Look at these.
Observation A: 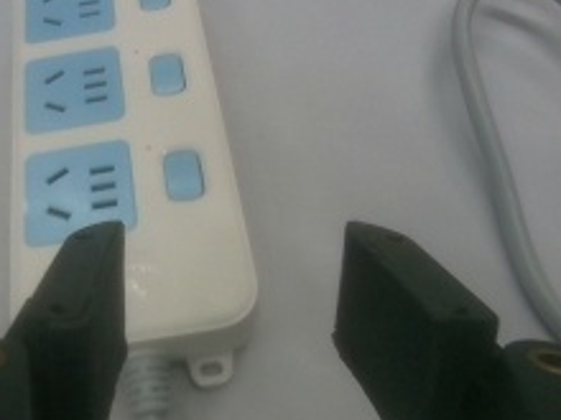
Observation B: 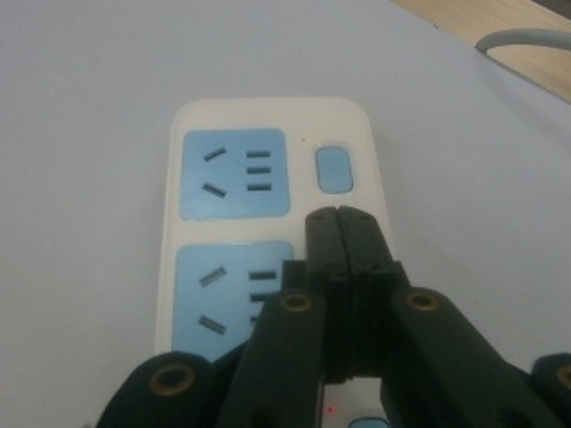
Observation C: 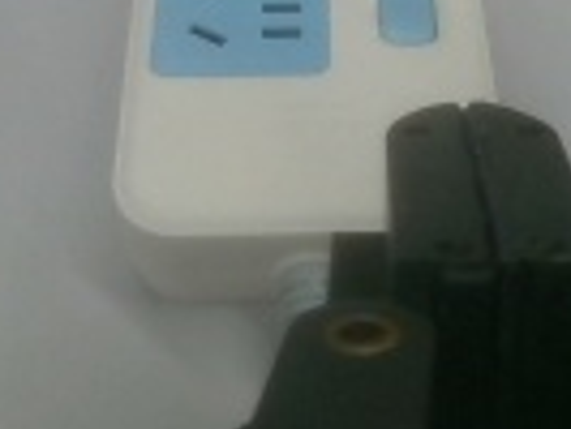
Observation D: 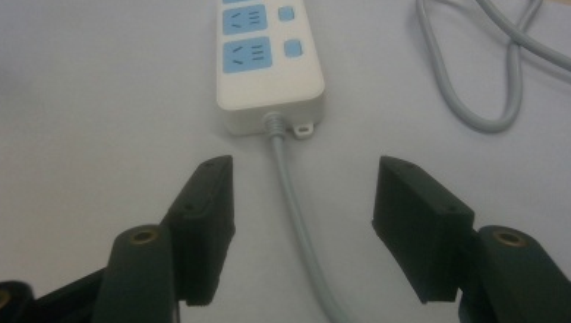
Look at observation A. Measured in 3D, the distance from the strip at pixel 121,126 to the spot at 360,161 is nine centimetres.
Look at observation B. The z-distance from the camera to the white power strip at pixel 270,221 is twelve centimetres.
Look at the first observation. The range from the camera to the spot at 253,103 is twenty-two centimetres.
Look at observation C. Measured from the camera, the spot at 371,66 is eighteen centimetres away.
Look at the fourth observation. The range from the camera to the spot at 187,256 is seven centimetres.
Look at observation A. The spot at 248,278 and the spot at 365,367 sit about seven centimetres from each other.
